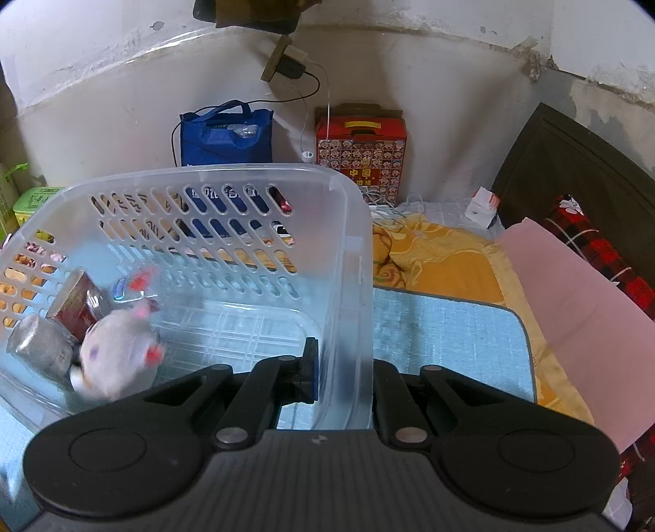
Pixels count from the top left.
From the viewpoint of this shot, is the blue mat at [446, 339] under 100 mm away? (yes/no)
Answer:
no
Determine whether the plush toy at [116, 356] is located at a distance greater than 300 mm from the camera. (yes/no)
Answer:
no
In terms of distance to the camera, which is greater: the spot at pixel [293, 324] or the blue bag at [226, 137]?
Answer:
the blue bag at [226, 137]
State how much farther from the camera the yellow blanket at [442, 258] is than the pink sheet at [573, 311].
Answer:
178 mm
